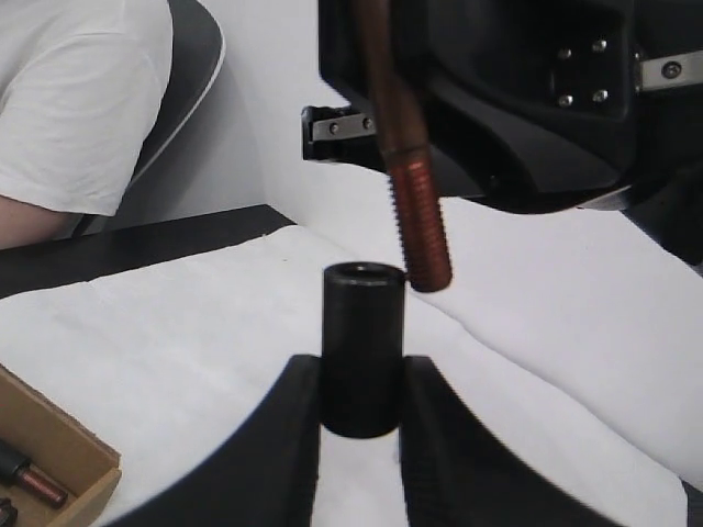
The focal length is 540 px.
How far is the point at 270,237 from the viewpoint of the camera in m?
0.749

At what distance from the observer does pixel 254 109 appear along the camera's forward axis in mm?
810

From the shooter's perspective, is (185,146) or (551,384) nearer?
(551,384)

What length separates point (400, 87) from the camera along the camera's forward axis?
0.097m

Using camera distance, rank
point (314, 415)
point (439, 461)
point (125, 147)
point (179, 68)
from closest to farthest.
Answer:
point (439, 461) → point (314, 415) → point (125, 147) → point (179, 68)

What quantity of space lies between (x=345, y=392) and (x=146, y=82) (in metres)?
0.567

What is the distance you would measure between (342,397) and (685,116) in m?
0.108

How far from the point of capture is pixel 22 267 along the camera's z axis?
1.611 feet

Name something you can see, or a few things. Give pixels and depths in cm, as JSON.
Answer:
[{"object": "bolt", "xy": [417, 224], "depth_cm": 10.3}, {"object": "black sleeve", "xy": [361, 323], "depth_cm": 10.6}]

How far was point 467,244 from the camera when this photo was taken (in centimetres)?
72.6

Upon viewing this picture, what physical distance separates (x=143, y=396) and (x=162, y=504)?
1.273ft

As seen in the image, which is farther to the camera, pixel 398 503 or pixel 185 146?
pixel 185 146

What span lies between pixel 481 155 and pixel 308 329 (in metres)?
0.466

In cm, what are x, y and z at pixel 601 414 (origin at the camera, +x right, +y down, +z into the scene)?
(31.1, 21.8, 68.4)

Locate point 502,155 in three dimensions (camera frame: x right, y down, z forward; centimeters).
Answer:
(4.1, -2.3, 14.7)

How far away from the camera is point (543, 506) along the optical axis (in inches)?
2.58

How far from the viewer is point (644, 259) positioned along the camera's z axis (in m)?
0.627

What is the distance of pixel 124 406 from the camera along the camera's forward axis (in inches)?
15.79
